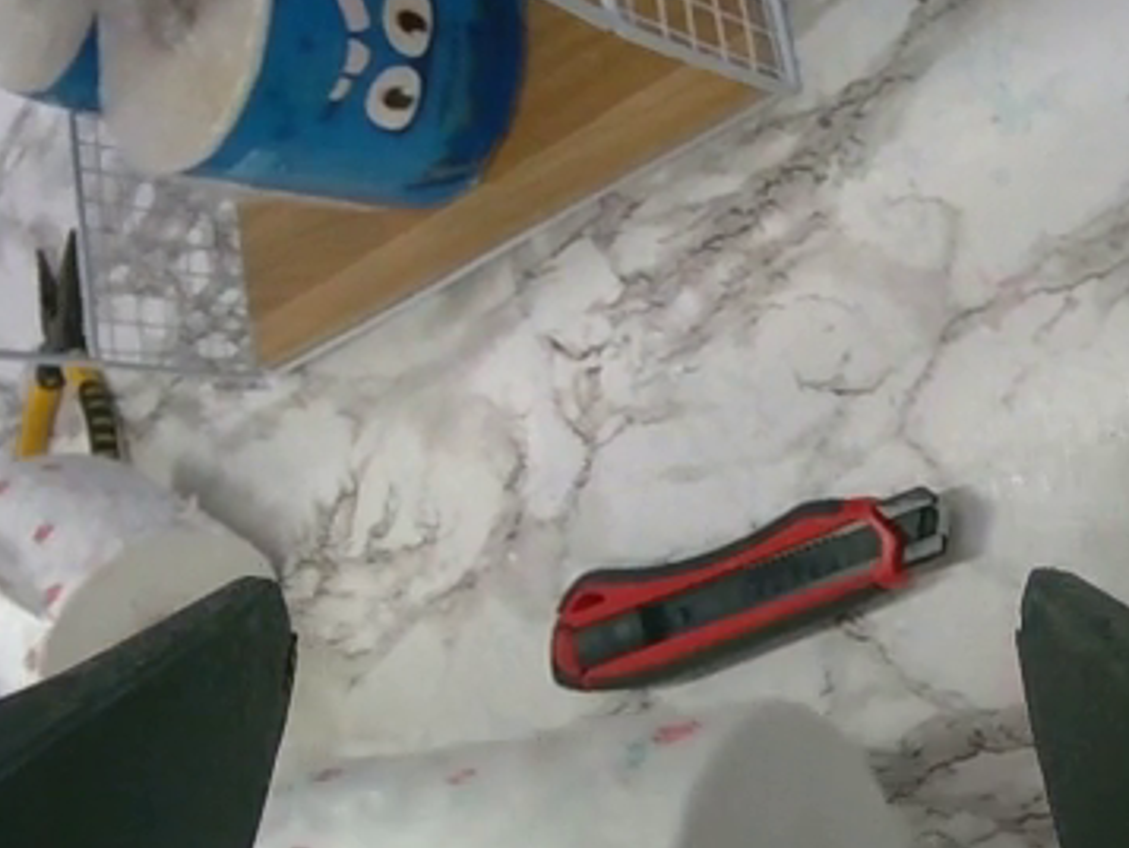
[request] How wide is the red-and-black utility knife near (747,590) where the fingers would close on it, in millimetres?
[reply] 32 mm
